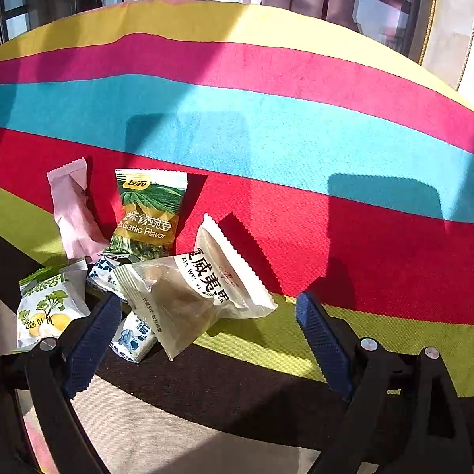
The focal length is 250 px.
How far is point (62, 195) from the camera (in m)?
0.158
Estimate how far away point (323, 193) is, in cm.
14.2
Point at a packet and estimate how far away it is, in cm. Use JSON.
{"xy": [180, 295], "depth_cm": 11.5}
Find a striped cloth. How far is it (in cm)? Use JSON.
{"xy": [352, 177], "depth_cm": 13.6}
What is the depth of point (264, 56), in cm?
14.7
